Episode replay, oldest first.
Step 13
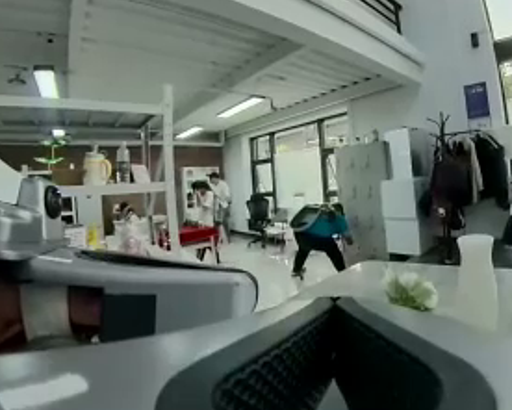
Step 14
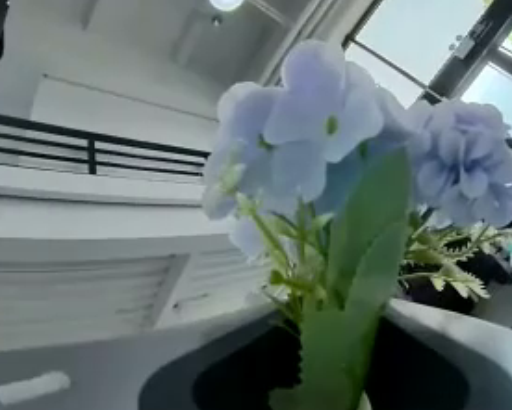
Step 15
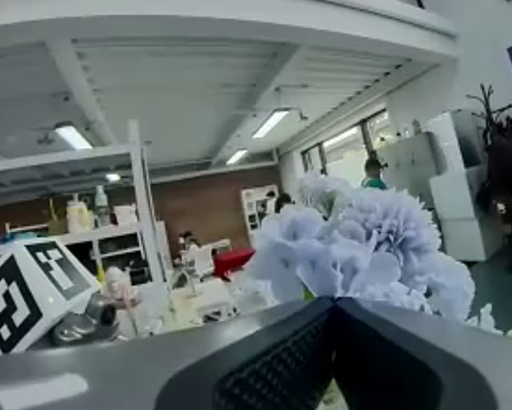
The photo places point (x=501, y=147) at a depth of 163 cm.
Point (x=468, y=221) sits 232 cm from the camera.
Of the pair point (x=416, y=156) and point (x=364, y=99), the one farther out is point (x=364, y=99).
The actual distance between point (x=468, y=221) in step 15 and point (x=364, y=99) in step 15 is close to 252 cm.
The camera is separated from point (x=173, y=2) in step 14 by 373 cm.
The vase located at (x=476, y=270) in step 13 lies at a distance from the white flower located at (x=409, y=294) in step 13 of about 23 cm.
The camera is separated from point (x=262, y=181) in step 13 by 590 cm.
